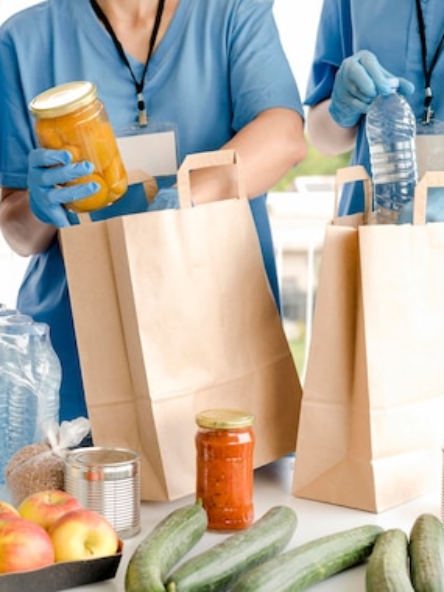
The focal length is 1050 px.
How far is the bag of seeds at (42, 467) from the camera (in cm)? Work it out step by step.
Opposite edges: (9, 495), (90, 429)
True span ~ 13.4 cm
Apparent span = sqrt((90 - 9)**2 + (495 - 429)**2) = 104 px
Distance = focal length * true span / apparent span = 1050 * 13.4 / 104 = 135.3 cm
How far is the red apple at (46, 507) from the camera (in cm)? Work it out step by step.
Opposite edges: (25, 519), (67, 492)
True span ~ 5.5 cm
Apparent span = sqrt((67 - 25)**2 + (519 - 492)**2) = 50 px
Distance = focal length * true span / apparent span = 1050 * 5.5 / 50 = 115.5 cm
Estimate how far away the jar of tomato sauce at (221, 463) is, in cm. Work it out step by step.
Opposite edges: (224, 408), (224, 532)
True span ~ 15.3 cm
Apparent span = 532 - 408 = 124 px
Distance = focal length * true span / apparent span = 1050 * 15.3 / 124 = 129.6 cm
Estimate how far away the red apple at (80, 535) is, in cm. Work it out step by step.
Opposite edges: (50, 536), (118, 536)
True span ~ 7.4 cm
Apparent span = 118 - 50 = 68 px
Distance = focal length * true span / apparent span = 1050 * 7.4 / 68 = 114.3 cm
